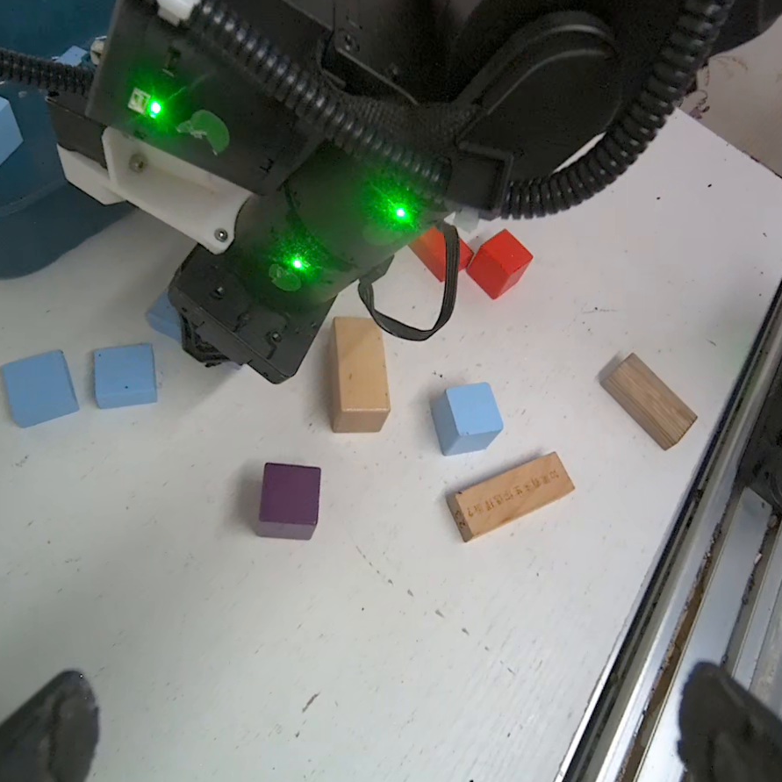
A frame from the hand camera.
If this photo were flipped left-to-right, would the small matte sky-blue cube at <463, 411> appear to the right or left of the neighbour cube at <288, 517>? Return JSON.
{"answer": "left"}

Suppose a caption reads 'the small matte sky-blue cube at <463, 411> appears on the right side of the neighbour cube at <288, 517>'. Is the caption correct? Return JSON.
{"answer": "yes"}

